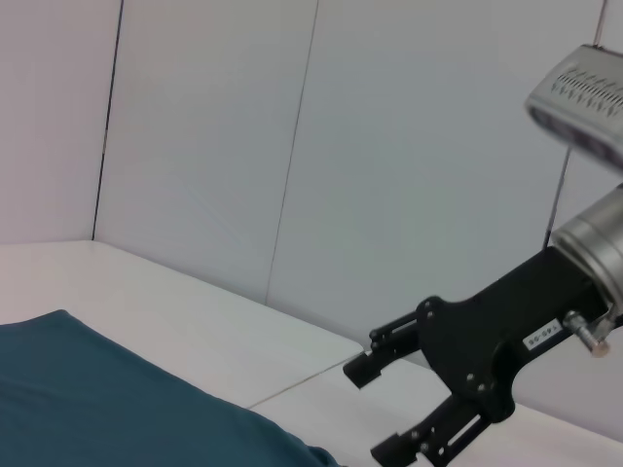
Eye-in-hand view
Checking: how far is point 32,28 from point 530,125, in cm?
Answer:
approx 76.3 cm
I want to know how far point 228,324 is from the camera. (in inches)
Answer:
It's roughly 32.8 in from the lens.
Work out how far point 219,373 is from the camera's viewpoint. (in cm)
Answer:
Depth: 66.9 cm.
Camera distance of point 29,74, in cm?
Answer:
It's about 96.3 cm away.
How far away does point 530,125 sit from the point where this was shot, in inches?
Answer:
That's 29.4 in.
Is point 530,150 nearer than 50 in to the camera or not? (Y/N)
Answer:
Y
